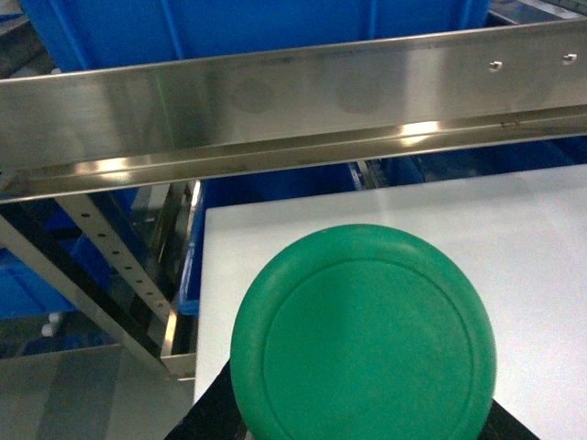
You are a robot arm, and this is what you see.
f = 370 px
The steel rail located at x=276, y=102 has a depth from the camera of 26.3 centimetres.
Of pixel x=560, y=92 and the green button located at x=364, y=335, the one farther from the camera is pixel x=560, y=92.
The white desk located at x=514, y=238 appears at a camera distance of 36.5 centimetres.
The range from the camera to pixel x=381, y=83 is 26.1 centimetres.
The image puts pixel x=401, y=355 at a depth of 6.4 centimetres.
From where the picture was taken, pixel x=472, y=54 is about 25.4 centimetres away.
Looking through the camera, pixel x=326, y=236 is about 6.3 centimetres away.
